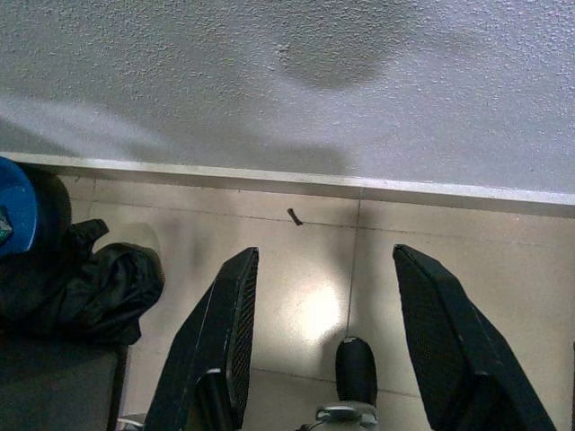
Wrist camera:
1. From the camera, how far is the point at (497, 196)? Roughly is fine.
approx. 0.59 metres
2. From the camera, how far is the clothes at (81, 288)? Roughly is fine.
approx. 0.70 metres
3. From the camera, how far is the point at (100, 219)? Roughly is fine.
approx. 0.79 metres
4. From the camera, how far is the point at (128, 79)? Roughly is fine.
approx. 0.36 metres
